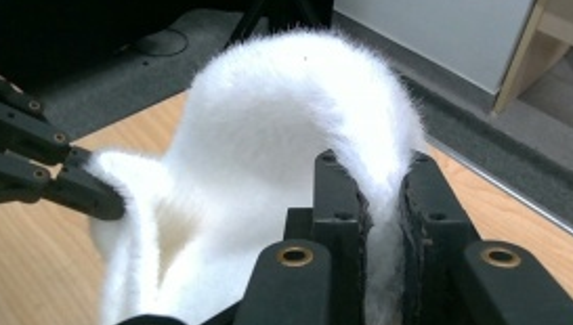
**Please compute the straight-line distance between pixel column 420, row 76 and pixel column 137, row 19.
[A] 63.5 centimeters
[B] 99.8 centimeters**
B

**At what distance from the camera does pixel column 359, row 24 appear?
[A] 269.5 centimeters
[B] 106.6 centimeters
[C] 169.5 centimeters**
C

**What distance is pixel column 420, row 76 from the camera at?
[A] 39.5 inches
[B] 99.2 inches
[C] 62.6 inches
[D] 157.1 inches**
C

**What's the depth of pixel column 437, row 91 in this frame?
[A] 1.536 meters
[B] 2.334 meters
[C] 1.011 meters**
A

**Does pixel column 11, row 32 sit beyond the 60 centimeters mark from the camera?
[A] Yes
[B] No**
A

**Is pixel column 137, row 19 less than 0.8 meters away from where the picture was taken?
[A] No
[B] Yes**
A

